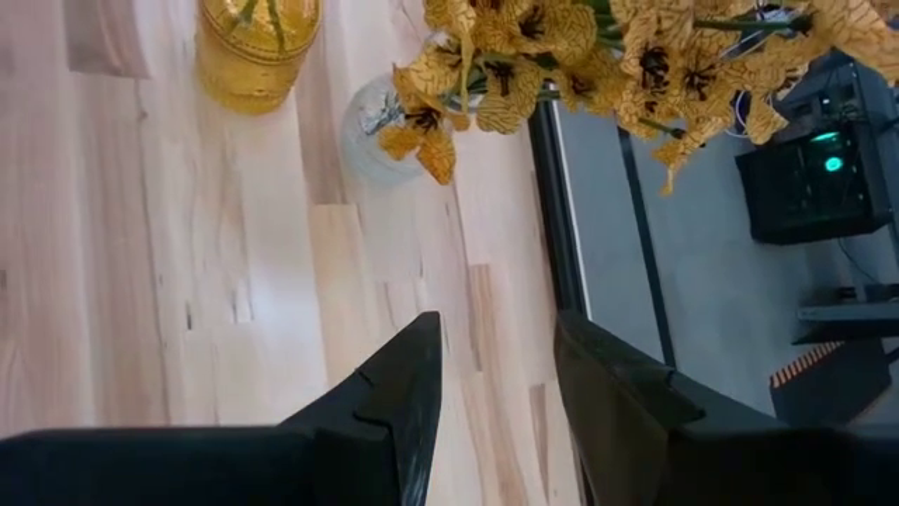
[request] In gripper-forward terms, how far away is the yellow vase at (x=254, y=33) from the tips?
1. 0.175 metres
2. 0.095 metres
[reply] 1
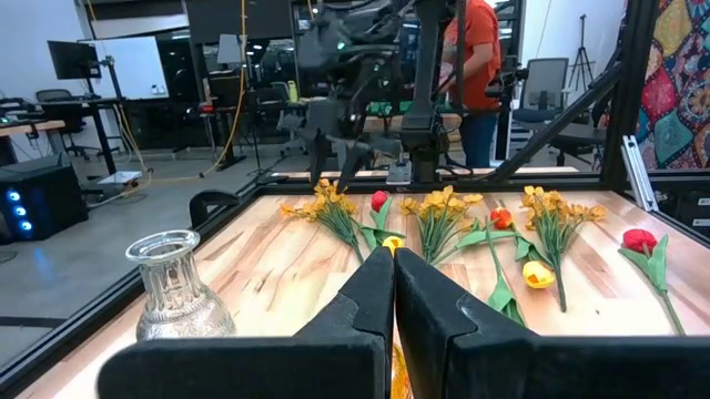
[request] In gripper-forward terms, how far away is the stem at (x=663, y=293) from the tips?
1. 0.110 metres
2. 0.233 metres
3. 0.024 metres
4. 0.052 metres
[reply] 2
